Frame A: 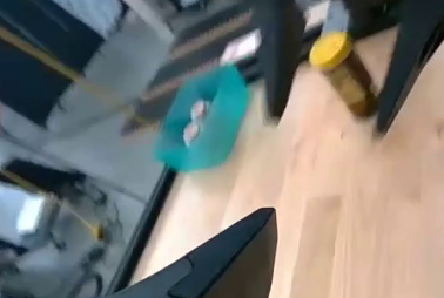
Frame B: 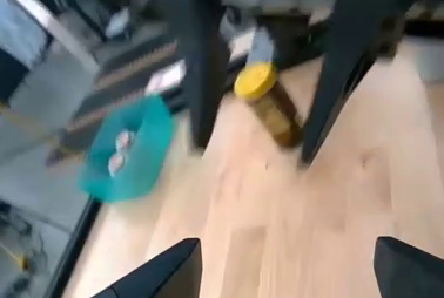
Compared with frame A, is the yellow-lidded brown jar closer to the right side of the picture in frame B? no
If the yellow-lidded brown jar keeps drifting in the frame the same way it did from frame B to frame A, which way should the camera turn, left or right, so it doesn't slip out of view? right
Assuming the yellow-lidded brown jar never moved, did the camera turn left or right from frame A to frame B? right
